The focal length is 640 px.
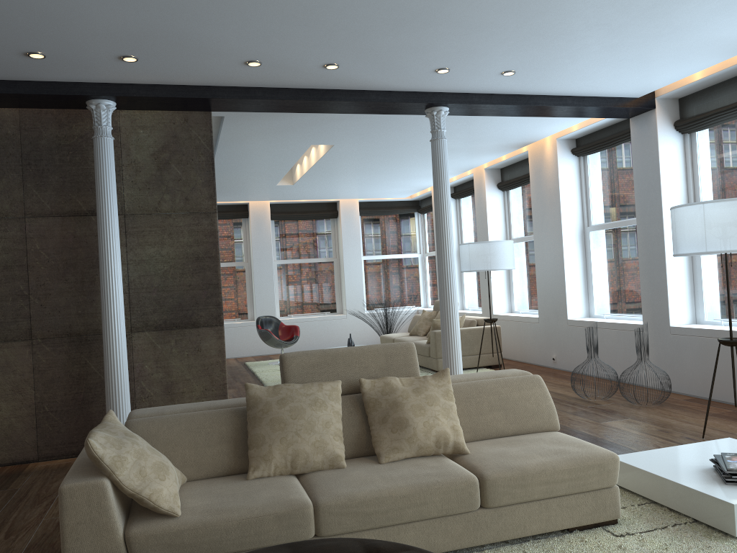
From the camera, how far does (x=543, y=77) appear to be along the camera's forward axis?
557cm

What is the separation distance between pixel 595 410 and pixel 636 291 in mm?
2132

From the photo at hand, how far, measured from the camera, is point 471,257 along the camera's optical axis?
26.4 feet

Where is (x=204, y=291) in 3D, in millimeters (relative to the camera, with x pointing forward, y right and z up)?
(5618, -1441, -130)

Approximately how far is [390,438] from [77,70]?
3583 millimetres

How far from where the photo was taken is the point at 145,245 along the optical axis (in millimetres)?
5489

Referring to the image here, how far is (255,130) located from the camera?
22.4 ft

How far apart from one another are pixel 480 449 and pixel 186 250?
332 cm

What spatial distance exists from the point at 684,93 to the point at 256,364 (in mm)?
7546

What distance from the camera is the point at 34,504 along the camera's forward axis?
4.13 metres

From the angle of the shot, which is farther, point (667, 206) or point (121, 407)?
point (667, 206)

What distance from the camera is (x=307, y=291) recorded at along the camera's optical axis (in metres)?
13.1

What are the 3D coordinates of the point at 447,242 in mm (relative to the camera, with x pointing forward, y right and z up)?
(5946, 734, 319)

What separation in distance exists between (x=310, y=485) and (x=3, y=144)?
160 inches

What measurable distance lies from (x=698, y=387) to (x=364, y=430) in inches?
167

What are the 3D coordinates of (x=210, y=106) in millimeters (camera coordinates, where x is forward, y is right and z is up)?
(5497, -1361, 1460)

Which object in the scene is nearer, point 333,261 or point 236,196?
point 236,196

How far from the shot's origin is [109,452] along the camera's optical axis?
2.59 m

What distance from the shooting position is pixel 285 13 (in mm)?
3952

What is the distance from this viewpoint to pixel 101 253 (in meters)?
5.12

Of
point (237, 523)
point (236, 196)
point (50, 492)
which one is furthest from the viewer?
point (236, 196)

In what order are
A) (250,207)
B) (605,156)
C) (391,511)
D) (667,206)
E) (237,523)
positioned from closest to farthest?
(237,523)
(391,511)
(667,206)
(605,156)
(250,207)

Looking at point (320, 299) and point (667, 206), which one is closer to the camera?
point (667, 206)
